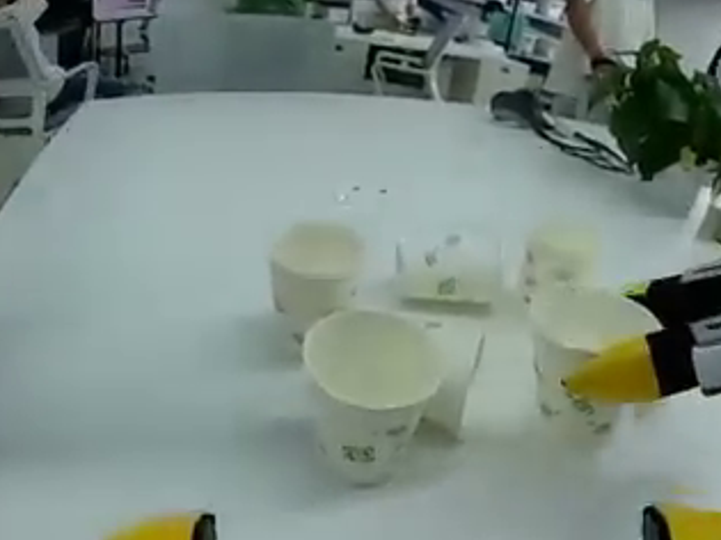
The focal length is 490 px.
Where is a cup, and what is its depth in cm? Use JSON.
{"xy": [371, 362], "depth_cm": 25.3}
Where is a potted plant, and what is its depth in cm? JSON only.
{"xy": [676, 120], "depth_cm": 70.3}
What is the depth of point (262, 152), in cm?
68.3
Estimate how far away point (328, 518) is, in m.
0.247
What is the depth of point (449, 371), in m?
0.283
